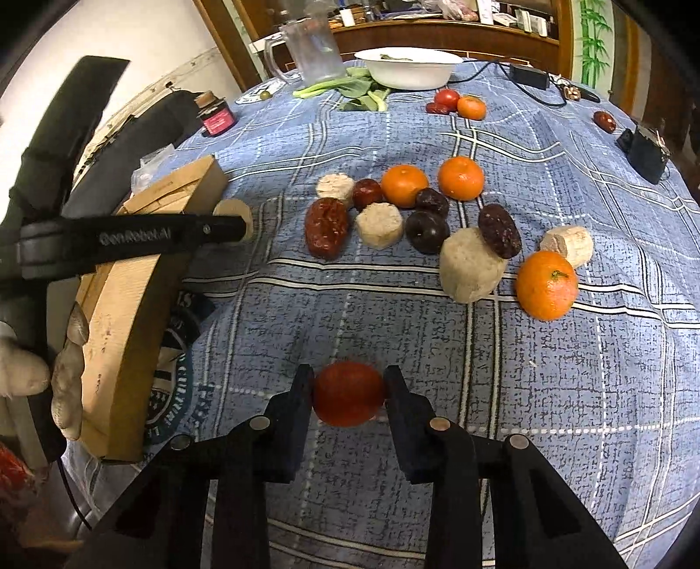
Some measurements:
Find the depth of pixel (x=299, y=344).
=> 14.9 centimeters
Find the depth of pixel (x=324, y=216).
=> 16.2 centimeters
Find the depth of pixel (x=478, y=328).
=> 12.9 centimeters
Find the depth of pixel (x=218, y=222).
=> 14.1 centimeters
Find the depth of pixel (x=499, y=405).
=> 10.8 centimeters
Find the depth of pixel (x=232, y=239).
=> 15.4 centimeters
Give me the range from the camera to pixel (x=315, y=519).
=> 10.1 centimeters
